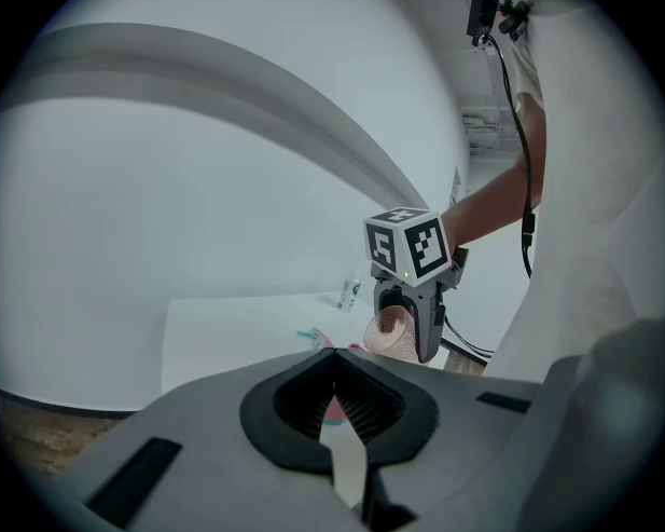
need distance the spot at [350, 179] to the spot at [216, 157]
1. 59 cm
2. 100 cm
1
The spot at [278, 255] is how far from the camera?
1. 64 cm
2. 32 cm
1
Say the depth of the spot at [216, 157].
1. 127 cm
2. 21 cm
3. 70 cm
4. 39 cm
4
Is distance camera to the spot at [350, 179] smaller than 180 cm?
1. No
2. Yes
2
